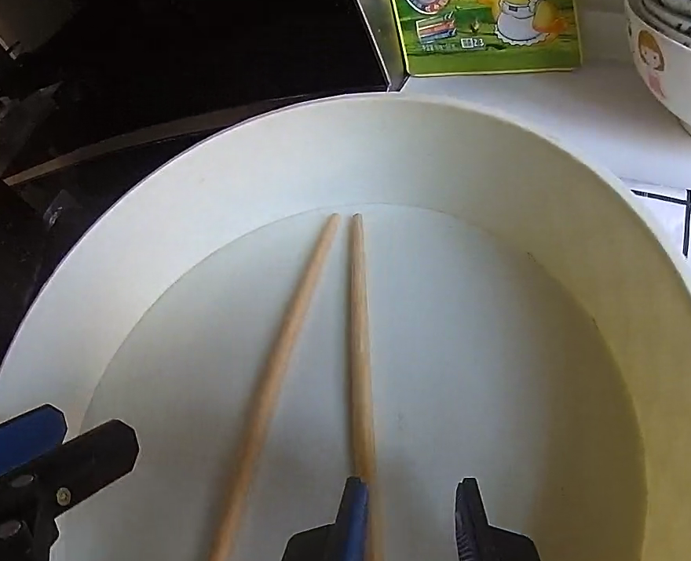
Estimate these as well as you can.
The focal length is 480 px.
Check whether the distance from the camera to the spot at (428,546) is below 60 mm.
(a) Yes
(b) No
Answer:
(b)
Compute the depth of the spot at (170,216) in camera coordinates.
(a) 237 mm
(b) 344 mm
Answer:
(a)
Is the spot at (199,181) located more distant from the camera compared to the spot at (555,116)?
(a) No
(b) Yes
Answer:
(a)
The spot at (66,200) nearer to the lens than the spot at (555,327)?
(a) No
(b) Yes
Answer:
(a)
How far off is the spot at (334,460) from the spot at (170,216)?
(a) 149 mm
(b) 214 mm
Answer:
(a)
